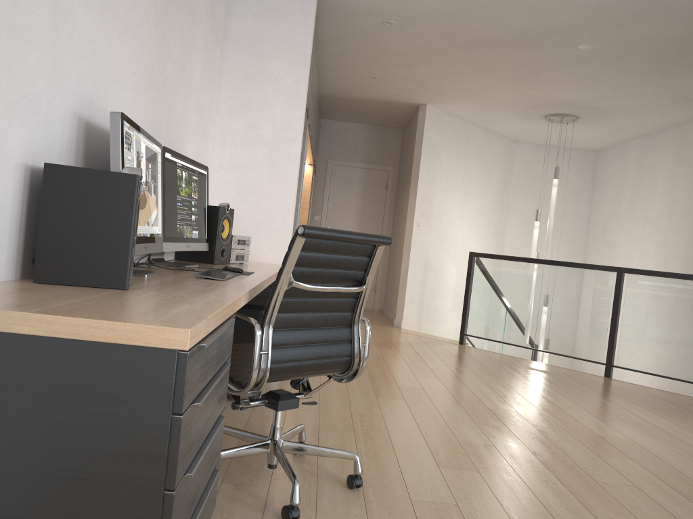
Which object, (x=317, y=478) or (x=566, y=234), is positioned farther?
(x=566, y=234)

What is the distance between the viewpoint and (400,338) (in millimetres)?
6368

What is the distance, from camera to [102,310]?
1.28m

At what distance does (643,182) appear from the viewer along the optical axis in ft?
24.5

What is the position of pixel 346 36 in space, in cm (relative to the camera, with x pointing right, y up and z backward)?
(0, 190, -512)

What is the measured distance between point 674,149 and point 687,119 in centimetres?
41

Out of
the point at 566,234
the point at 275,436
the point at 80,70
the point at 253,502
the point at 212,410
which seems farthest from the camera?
the point at 566,234

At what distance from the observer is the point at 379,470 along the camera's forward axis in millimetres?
2562

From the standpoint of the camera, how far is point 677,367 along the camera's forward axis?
5.04m

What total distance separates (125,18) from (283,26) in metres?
2.02

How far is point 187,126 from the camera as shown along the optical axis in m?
3.37

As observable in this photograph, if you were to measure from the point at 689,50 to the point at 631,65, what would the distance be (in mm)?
516

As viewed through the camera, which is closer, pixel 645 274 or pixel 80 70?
pixel 80 70

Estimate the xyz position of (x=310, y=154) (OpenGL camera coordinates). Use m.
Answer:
(-0.40, 1.15, -6.58)

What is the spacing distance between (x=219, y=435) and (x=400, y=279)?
564 centimetres

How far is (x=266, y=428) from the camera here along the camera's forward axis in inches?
116

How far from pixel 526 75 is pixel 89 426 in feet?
17.7

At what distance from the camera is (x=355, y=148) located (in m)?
8.73

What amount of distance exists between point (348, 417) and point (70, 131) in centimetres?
208

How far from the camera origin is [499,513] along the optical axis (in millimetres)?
2257

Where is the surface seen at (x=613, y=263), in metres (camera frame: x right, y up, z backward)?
(3.56, -0.06, -8.00)

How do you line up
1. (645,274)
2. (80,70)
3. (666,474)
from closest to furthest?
(80,70) < (666,474) < (645,274)

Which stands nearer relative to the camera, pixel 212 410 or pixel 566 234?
pixel 212 410
